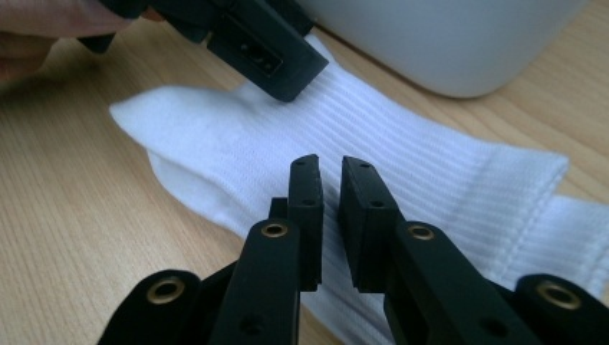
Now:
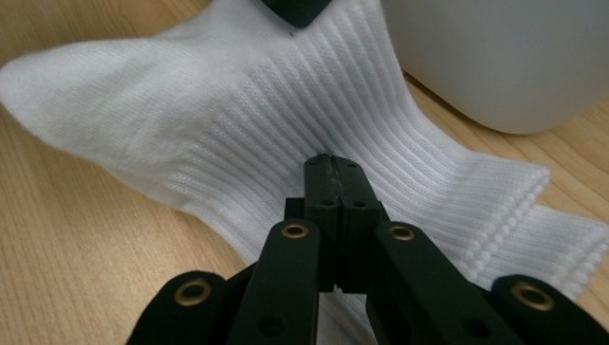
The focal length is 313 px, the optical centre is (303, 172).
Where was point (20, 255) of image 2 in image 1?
[28, 231]
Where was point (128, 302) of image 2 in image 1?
[124, 264]
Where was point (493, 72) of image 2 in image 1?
[434, 41]
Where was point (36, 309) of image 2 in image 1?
[44, 275]
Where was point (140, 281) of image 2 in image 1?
[134, 246]
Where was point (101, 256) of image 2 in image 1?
[99, 228]
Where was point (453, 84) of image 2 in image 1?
[405, 57]
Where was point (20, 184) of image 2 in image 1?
[26, 173]
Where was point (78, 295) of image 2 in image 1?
[80, 261]
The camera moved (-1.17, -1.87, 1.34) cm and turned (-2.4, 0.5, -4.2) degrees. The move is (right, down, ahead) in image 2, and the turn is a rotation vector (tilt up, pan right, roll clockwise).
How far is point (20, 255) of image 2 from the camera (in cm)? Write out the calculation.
Same point in image 1: (28, 231)
Lens distortion: small
Without the rotation = (28, 231) rotated by (2.4, -0.5, 4.2) degrees = (22, 198)
Disparity in y = 198 − 255 = -57 px
Pixels from centre = 198 − 172 = 26 px
Depth = (focal length × move down − pixels from centre × move ahead) ÷ disparity = (313 × (-1.87) − 26 × 1.34) ÷ (-57) = (-585.31 − 34.84) ÷ (-57) = -620.15 ÷ (-57) = 10.9 cm
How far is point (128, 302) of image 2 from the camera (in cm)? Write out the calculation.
Same point in image 1: (124, 264)
Lens distortion: small
Without the rotation = (124, 264) rotated by (2.4, -0.5, 4.2) degrees = (116, 237)
Disparity in y = 237 − 302 = -65 px
Pixels from centre = 237 − 172 = 65 px
Depth = (focal length × move down − pixels from centre × move ahead) ÷ disparity = (313 × (-1.87) − 65 × 1.34) ÷ (-65) = (-585.31 − 87.1) ÷ (-65) = -672.41 ÷ (-65) = 10.3 cm
